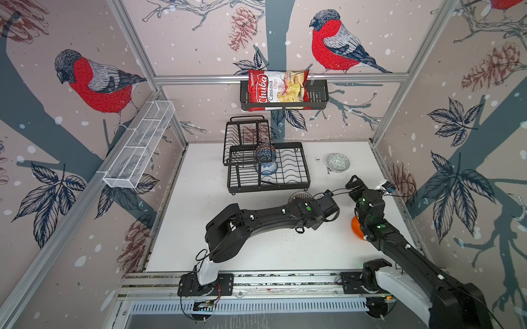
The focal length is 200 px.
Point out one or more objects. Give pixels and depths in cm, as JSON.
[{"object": "blue triangle patterned bowl", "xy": [265, 152], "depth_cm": 112.5}, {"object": "red cassava chips bag", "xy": [268, 90], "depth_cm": 91.3}]
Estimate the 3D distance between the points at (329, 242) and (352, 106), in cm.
73.3
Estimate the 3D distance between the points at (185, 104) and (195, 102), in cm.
6.3
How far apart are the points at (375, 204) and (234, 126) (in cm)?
68.9
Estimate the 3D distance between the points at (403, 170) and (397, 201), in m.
0.16
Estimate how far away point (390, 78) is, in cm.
96.9
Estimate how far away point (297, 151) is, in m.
1.18
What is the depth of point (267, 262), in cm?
81.9
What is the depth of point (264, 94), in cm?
91.2
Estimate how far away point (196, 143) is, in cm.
127.1
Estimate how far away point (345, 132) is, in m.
1.25
